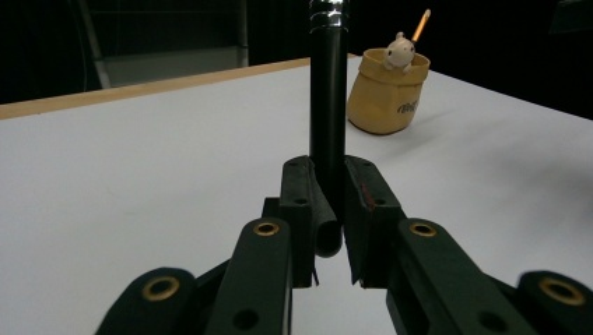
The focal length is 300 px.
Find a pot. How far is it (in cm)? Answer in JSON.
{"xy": [386, 95], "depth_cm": 31.8}
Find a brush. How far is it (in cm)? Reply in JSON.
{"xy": [326, 105], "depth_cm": 8.7}
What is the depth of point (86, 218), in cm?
21.2
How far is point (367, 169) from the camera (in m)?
0.09
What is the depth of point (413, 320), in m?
0.06
